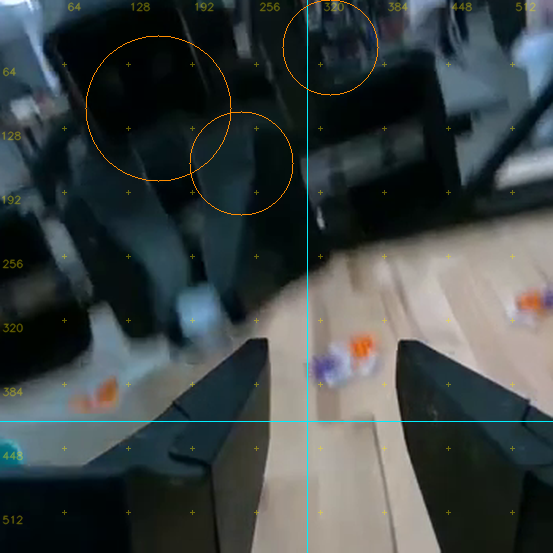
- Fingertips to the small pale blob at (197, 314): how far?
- 31 mm, roughly.
